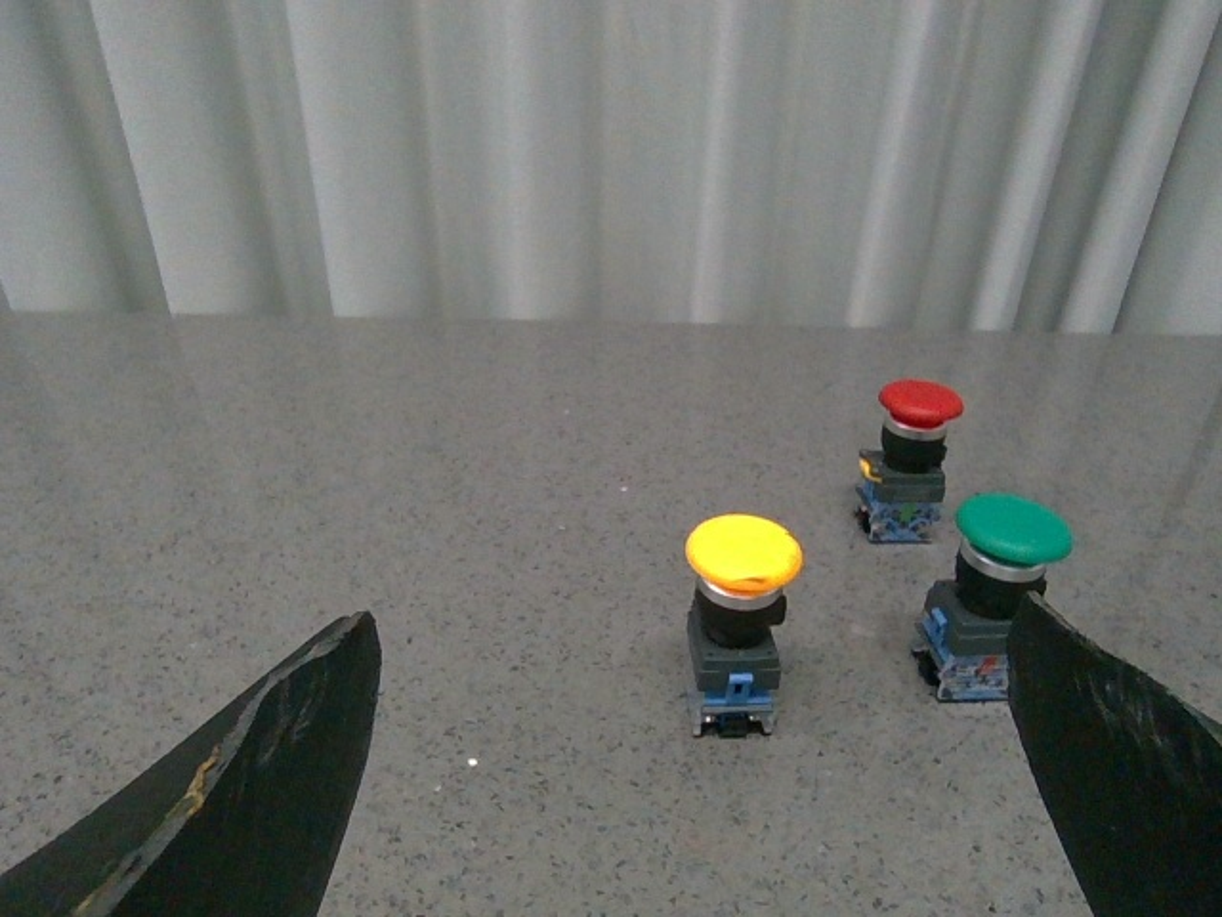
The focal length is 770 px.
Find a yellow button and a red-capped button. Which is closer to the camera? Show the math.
Yellow button: at (745, 554), depth: about 25.2 cm
Red-capped button: at (919, 402), depth: about 35.3 cm
Compare the depths: 25.2 < 35.3
Answer: yellow button
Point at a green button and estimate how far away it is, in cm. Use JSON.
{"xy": [1020, 533], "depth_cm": 26.0}
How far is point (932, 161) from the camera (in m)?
0.622
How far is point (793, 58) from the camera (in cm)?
59.2
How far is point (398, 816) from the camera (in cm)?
24.6
